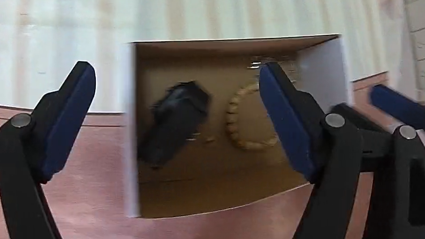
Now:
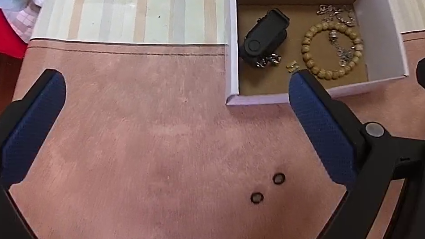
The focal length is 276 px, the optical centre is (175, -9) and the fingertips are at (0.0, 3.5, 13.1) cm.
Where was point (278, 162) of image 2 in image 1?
[193, 234]
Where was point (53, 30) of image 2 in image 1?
out of view
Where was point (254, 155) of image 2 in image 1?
[166, 232]
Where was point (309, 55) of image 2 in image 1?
[234, 126]
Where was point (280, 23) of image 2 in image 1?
[195, 117]
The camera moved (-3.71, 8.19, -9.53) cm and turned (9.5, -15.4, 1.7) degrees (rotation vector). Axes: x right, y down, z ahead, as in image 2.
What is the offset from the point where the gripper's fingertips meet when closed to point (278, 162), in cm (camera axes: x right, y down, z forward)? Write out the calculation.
In image 1: (193, 234)
Lens distortion: too large to triangulate
Depth by eye ≈ 22.5 cm
Right of the camera ≈ 10.4 cm
Down from the camera ≈ 17.3 cm
From the fingertips = (right, down, depth) − fingertips = (10.4, 17.3, 22.5) − (0.0, 3.5, 13.1) = (10.4, 13.8, 9.4) cm
Would closing now pinch that exact spot? no
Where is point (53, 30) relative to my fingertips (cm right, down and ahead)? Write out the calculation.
In image 1: out of view, so can't triangulate
Depth by eye ≈ 31.9 cm
Right of the camera ≈ -15.3 cm
Down from the camera ≈ 4.8 cm
From the fingertips = (right, down, depth) − fingertips = (-15.3, 4.8, 31.9) − (0.0, 3.5, 13.1) = (-15.3, 1.3, 18.8) cm
Would closing now pinch that exact spot? no
